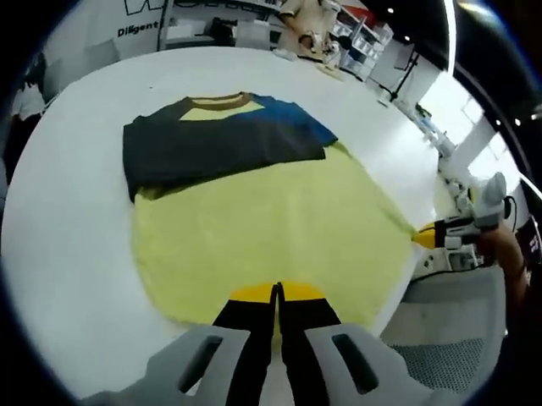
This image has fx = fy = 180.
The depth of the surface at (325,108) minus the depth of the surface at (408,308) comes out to 0.244 m.
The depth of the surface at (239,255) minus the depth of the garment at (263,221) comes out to -0.027 m.
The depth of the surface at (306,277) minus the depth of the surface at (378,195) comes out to -0.112 m.
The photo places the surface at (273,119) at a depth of 0.293 m.
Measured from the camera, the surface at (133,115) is 0.213 m away.
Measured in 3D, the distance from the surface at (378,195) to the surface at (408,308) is 0.197 m.
